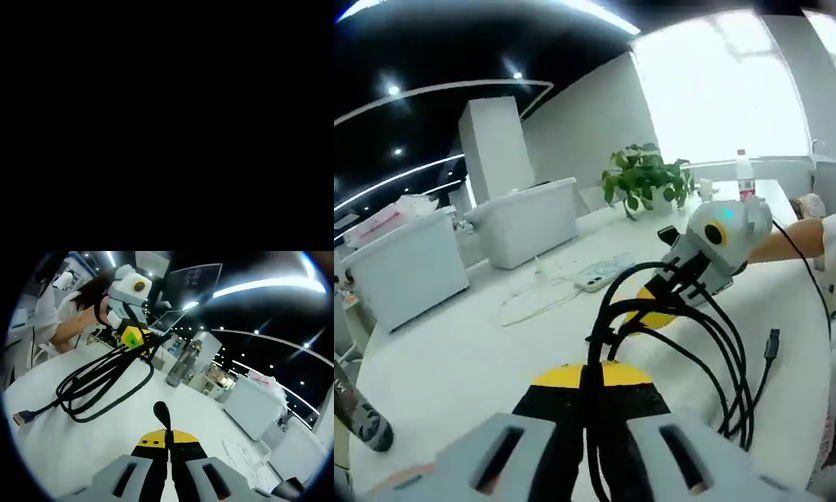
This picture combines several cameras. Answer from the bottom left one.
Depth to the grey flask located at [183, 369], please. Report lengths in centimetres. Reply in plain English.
48.6cm, roughly.
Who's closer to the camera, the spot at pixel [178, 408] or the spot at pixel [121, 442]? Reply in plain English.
That's the spot at pixel [121, 442].
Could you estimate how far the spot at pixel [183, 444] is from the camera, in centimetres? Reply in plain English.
7.6cm, roughly.
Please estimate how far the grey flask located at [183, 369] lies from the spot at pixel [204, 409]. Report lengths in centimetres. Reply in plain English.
Estimated: 20.9cm.
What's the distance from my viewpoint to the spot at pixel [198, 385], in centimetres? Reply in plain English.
The depth is 387.8cm.
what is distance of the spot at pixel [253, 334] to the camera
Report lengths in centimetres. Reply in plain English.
The depth is 247.4cm.
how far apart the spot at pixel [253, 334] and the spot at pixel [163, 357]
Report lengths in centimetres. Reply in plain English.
Close to 274.6cm.
